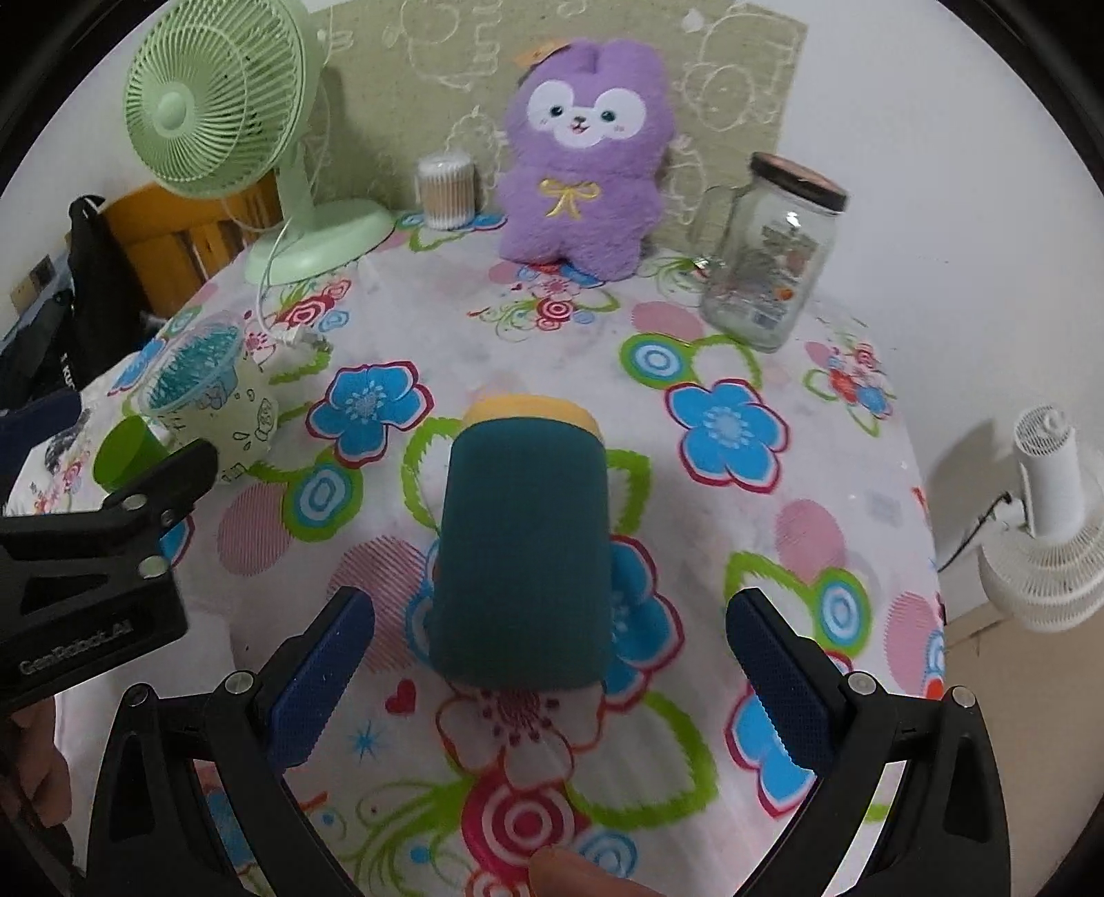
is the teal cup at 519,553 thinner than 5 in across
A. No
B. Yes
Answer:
B
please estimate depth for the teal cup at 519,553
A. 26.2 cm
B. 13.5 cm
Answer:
B
